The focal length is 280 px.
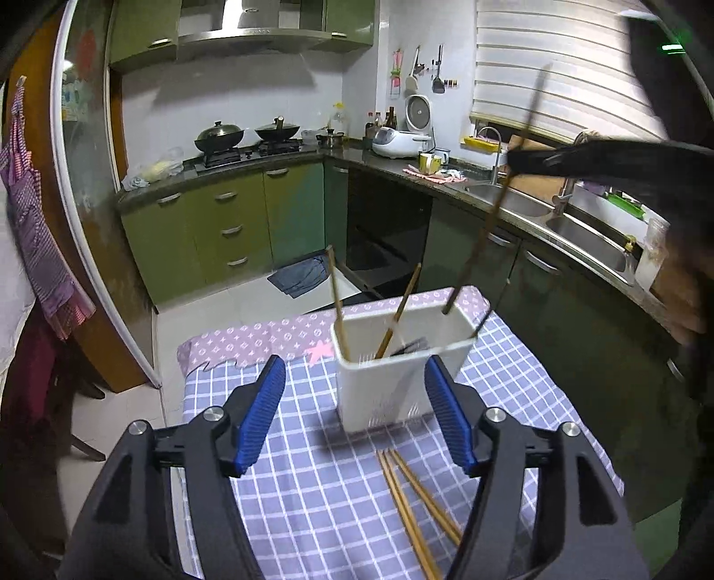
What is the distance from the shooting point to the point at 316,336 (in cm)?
46.7

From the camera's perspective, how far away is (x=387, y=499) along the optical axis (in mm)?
256

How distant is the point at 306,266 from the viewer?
1952mm

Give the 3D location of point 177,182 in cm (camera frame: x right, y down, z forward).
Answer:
(-94.6, -59.3, 116.2)

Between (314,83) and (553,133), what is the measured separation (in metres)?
1.75

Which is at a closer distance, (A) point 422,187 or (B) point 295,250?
(A) point 422,187

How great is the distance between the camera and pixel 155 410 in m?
0.97

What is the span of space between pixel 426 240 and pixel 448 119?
87.8 cm

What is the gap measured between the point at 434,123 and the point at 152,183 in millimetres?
1755

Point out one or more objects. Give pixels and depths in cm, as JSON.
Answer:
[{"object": "lilac cloth", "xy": [250, 335], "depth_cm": 46.1}, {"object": "checked cloth", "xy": [312, 500], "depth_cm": 25.1}]

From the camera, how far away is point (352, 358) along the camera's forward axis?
301 millimetres

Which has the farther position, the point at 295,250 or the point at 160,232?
the point at 295,250

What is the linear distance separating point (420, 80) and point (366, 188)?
2.982 ft

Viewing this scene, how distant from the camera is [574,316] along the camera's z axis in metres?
0.65

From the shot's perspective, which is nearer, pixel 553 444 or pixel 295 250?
pixel 553 444

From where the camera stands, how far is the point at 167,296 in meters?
1.48

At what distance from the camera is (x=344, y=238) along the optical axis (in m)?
1.74

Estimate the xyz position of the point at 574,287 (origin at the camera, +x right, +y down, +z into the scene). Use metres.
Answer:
(0.658, -0.017, 0.623)
